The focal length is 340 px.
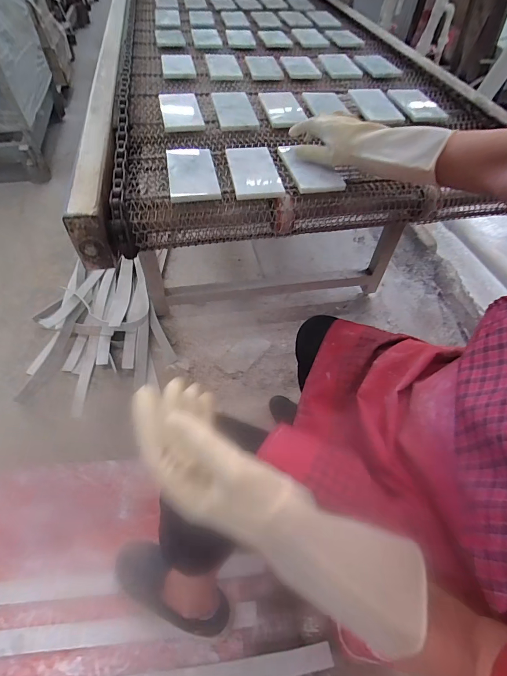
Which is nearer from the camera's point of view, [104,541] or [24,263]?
[104,541]

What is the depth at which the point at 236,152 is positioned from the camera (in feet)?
1.95

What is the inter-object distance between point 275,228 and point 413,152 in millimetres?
218

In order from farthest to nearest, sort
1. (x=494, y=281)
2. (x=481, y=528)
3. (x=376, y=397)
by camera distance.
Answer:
(x=494, y=281)
(x=376, y=397)
(x=481, y=528)

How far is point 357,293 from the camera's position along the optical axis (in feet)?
4.62

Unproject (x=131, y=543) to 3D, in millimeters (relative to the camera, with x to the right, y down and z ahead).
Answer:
(-244, 411, 671)

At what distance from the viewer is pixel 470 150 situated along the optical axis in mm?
409

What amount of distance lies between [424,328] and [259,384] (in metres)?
0.70

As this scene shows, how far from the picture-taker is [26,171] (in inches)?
64.43

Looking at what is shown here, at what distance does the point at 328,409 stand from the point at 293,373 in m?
0.65

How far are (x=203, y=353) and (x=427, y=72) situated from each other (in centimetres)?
100.6

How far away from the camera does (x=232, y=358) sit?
1.18 metres

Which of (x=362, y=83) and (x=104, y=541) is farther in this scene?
(x=362, y=83)

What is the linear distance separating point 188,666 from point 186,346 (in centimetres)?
80.2

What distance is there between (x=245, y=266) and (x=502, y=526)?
1.30m

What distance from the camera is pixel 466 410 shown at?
11.03 inches

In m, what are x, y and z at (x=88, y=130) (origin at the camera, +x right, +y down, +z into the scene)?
(-0.290, -0.366, 0.593)

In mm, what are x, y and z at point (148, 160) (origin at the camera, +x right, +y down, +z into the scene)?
(-183, -310, 587)

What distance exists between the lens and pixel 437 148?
437mm

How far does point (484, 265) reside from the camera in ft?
4.48

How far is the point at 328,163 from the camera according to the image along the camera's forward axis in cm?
55.6

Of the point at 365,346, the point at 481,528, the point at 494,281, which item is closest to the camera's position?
the point at 481,528
